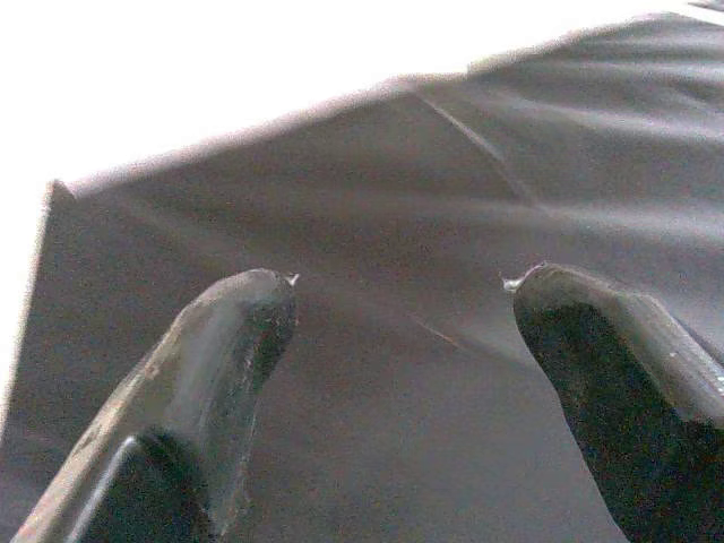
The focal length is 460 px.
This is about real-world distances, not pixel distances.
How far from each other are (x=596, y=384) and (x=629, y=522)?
20 mm

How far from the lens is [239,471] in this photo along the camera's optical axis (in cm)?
7.1

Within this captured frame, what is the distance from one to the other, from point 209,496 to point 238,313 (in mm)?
26

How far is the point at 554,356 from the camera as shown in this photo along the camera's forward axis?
8.7 cm

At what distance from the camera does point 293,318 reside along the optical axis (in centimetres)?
9.8

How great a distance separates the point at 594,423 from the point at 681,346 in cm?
1.9

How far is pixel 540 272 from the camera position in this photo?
8.5 centimetres

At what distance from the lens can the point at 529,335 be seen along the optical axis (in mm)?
96

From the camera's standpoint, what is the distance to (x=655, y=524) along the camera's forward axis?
0.06 metres

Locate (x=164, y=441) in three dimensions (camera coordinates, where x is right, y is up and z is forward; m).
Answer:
(-0.024, -0.021, 0.056)

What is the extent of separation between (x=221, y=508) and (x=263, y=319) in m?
0.03

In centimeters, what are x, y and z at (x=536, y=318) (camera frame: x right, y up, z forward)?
(3.5, -1.0, 9.2)

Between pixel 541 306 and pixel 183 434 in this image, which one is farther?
pixel 541 306

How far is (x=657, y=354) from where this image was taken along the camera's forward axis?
0.206ft

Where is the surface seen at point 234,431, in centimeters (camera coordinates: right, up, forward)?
(-2.0, -2.4, 6.9)

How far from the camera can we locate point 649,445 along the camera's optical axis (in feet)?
0.20

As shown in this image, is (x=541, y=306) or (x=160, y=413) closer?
(x=160, y=413)

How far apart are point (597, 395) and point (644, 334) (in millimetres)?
13

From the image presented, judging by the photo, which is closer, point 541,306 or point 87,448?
point 87,448

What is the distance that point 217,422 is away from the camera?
6.3 cm
